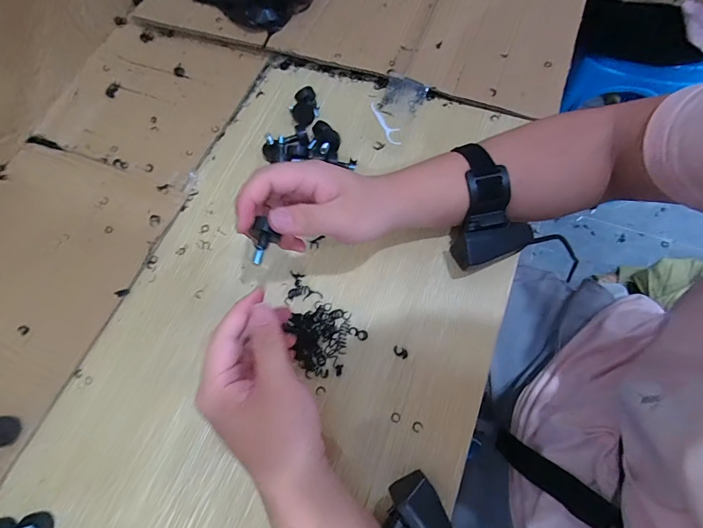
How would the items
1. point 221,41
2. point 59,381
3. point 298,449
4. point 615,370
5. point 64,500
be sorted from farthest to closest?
point 221,41 → point 615,370 → point 59,381 → point 64,500 → point 298,449

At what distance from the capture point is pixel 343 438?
313 millimetres

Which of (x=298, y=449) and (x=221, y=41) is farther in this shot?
(x=221, y=41)

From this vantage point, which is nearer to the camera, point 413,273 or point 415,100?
point 413,273

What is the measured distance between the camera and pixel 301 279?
0.372 meters

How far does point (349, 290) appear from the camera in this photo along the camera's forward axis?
0.364m

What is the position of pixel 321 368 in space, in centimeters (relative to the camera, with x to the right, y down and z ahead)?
(-2.7, 9.4, 33.5)

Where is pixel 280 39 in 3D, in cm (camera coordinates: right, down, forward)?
(-9.2, -29.0, 48.2)

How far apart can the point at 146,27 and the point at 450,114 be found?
427mm

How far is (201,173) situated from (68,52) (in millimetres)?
252

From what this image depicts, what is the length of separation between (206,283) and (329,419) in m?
0.180

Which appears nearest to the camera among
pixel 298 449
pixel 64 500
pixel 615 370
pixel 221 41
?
pixel 298 449

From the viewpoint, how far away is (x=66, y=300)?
1.219ft

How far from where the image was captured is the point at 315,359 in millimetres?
338

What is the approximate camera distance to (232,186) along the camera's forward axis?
42.1 cm

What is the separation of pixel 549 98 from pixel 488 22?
192 mm

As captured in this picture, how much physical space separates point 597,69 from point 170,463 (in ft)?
3.305

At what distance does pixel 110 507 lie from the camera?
310 mm

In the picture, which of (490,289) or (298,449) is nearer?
(298,449)

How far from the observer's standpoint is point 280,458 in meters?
0.231

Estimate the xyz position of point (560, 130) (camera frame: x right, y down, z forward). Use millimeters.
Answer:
(186, -119, 333)

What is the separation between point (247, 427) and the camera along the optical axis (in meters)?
0.233

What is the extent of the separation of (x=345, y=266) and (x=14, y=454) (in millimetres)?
333
